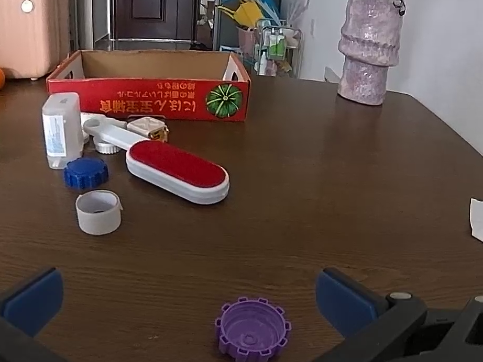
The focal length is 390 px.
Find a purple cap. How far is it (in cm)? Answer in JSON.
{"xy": [252, 328], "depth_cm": 27.3}
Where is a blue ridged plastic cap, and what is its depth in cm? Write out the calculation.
Location: (86, 172)
Endpoints: (64, 173), (108, 173)
Size in pixels = 108 - 64 = 44 px
True size ≈ 5.3 cm
Depth = focal length * true size / size in pixels = 390 * 5.3 / 44 = 47.0 cm
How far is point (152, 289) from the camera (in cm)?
32.0
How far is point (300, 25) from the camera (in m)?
2.289
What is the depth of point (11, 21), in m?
0.742
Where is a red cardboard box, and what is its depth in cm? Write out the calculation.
Location: (173, 85)
Endpoints: (46, 82), (249, 86)
Size in pixels = sqrt((249 - 46)^2 + (86 - 82)^2) = 203 px
True size ≈ 32.9 cm
Depth = focal length * true size / size in pixels = 390 * 32.9 / 203 = 63.2 cm
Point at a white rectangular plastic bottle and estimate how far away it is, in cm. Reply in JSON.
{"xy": [59, 114], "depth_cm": 45.4}
